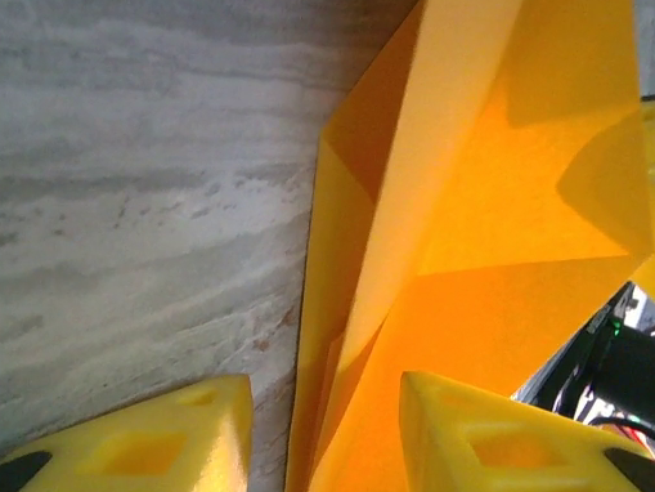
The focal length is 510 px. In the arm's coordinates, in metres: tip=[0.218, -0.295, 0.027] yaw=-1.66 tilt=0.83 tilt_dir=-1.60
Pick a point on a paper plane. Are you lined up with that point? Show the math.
Paper plane: at (490, 223)
Going straight down, the gripper lands at: (265, 361)
Offset right in the image: about 0.053 m
Offset up in the image: about 0.020 m
Image right, in the arm's axes = (cos(yaw), sin(yaw)) = (cos(-1.66), sin(-1.66)) = (-0.089, -0.996)
Image up, in the arm's axes = (-sin(yaw), cos(yaw)) = (0.996, -0.089)
Move = offset right * image right + offset up * image up = 0.053 * (-0.089, -0.996) + 0.020 * (0.996, -0.089) = (0.015, -0.055) m
New position = tip + move = (0.218, -0.295) + (0.015, -0.055) = (0.233, -0.350) m
Length of the move = sqrt(0.015^2 + (-0.055)^2) = 0.057 m
Lined up (within 0.02 m)? 0.057 >= 0.02, so no
